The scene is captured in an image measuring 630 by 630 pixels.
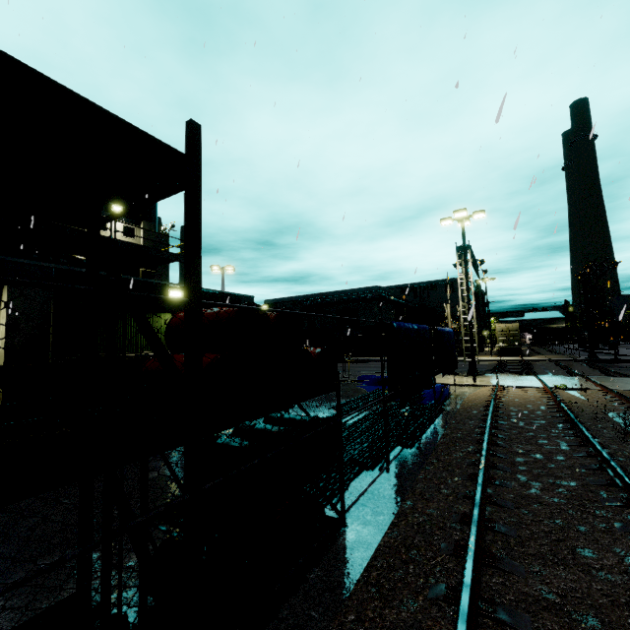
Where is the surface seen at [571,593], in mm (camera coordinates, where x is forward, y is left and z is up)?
(3188, -2595, -2814)

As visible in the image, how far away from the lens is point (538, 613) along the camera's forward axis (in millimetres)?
2961

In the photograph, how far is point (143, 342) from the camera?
1080cm

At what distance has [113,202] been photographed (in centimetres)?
1817

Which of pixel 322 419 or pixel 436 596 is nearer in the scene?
pixel 436 596

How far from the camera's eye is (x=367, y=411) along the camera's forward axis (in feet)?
40.2

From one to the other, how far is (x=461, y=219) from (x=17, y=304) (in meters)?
20.4

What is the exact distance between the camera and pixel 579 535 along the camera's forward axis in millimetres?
4098

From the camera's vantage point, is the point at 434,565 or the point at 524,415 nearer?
the point at 434,565

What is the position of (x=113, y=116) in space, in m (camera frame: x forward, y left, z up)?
(2.24, 1.43, 1.41)

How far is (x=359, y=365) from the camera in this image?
1446 inches

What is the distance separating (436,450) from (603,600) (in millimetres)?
4596

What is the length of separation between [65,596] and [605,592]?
580 centimetres

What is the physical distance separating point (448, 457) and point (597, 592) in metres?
3.87

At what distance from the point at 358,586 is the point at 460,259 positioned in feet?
74.0

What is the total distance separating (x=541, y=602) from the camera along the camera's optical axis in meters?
3.08

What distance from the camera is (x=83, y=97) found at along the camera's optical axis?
2.08 meters

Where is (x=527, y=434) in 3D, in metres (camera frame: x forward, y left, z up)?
(8.29, -5.58, -3.15)

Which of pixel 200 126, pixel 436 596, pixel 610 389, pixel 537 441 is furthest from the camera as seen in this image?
pixel 610 389

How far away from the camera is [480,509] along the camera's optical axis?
458 cm

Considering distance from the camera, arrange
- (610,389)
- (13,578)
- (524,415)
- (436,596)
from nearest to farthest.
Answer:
(436,596) → (13,578) → (524,415) → (610,389)

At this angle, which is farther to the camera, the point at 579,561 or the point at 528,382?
the point at 528,382

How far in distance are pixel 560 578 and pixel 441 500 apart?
72.6 inches
